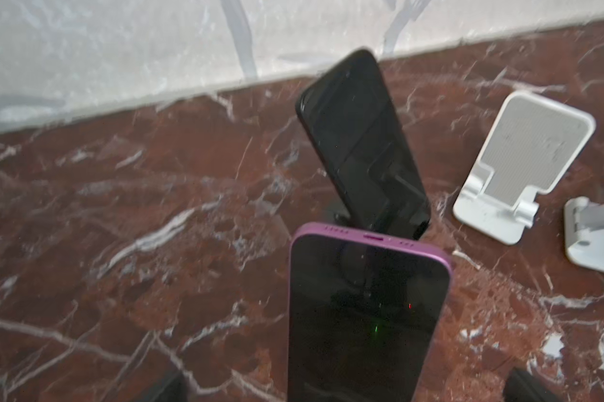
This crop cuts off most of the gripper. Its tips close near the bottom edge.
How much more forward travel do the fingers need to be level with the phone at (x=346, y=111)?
Roughly 0.149 m.

